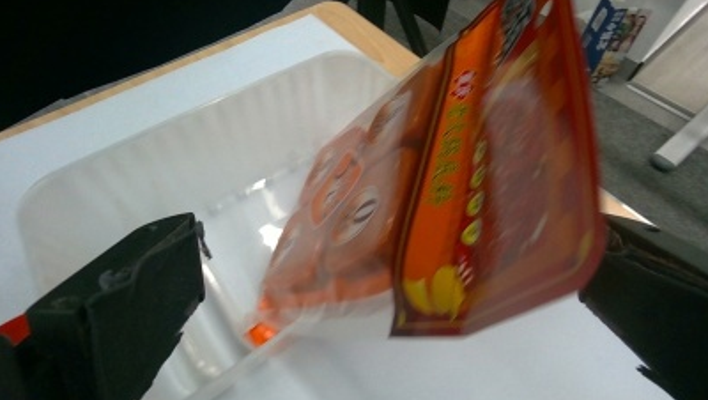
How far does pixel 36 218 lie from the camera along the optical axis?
0.691ft

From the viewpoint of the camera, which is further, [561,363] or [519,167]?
[561,363]

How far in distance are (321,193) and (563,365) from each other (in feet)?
0.646

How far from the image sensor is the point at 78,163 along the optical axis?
22.4 cm

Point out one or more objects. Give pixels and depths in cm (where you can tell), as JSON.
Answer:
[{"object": "orange snack bag", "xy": [478, 184], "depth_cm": 13.1}, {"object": "clear plastic container", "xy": [158, 169]}]

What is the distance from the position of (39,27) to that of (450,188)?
1.152 m

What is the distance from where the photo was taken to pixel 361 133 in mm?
256

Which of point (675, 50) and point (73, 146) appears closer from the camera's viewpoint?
point (73, 146)

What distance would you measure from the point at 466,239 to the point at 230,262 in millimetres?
211

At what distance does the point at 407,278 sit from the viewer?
0.137m

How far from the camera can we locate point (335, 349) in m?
0.254

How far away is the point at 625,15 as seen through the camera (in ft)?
3.844

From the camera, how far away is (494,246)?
11.1 centimetres

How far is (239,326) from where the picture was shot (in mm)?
262

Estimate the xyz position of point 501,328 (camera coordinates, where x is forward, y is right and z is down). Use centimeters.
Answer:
(26.4, 10.2, 8.9)

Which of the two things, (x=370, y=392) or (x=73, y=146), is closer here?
(x=370, y=392)

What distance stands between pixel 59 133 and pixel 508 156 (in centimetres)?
40.2

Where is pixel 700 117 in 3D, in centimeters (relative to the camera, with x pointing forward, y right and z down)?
(124.6, 113.5, -27.0)
